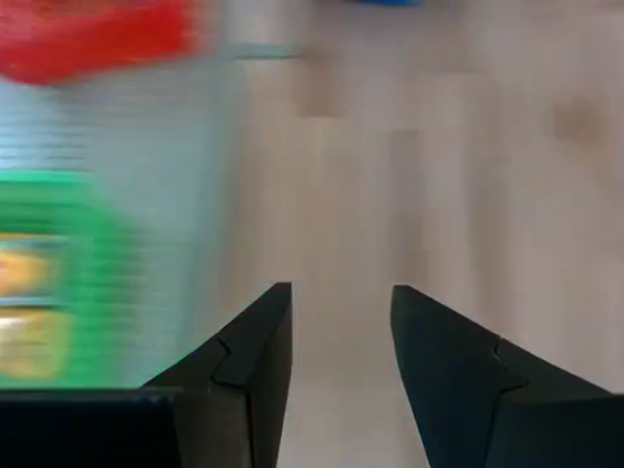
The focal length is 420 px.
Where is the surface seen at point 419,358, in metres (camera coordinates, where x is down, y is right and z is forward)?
(0.026, 0.022, 0.087)

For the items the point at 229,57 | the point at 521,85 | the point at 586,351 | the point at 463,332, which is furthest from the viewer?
the point at 229,57

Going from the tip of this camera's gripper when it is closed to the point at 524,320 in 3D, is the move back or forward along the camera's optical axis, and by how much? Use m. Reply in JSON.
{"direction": "forward", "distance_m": 0.206}

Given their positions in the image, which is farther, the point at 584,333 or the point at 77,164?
the point at 77,164

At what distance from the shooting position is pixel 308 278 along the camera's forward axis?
1.167 ft

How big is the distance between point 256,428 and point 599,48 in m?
0.411

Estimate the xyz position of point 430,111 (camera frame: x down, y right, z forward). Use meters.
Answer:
(-0.105, 0.102, 0.362)

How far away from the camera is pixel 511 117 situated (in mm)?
347

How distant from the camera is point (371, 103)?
0.374 metres

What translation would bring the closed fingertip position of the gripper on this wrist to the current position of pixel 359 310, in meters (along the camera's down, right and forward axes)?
(0.042, 0.030, 0.233)

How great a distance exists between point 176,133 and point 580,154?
35.4 cm

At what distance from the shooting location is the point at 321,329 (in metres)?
0.345

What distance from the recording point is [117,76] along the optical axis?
43.7 cm

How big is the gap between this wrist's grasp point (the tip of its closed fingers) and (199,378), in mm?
54

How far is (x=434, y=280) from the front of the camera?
0.335m

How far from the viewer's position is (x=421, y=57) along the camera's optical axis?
373 mm

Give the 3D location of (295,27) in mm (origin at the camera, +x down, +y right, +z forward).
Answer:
(-198, -16, 405)

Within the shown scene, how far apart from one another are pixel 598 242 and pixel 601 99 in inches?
4.55

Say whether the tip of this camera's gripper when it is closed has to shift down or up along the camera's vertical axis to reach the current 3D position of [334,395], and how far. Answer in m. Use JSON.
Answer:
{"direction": "down", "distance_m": 0.109}

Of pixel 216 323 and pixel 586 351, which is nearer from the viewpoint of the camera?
pixel 586 351

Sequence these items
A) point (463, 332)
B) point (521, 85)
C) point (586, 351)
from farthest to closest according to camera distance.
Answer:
point (521, 85) > point (586, 351) > point (463, 332)

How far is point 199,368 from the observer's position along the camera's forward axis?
0.064 m

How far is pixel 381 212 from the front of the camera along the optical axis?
0.354 metres

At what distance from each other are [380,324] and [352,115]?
183 mm

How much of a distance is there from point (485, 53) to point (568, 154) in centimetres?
11.0

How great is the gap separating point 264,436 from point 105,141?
0.428 m

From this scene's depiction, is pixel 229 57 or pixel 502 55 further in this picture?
pixel 229 57
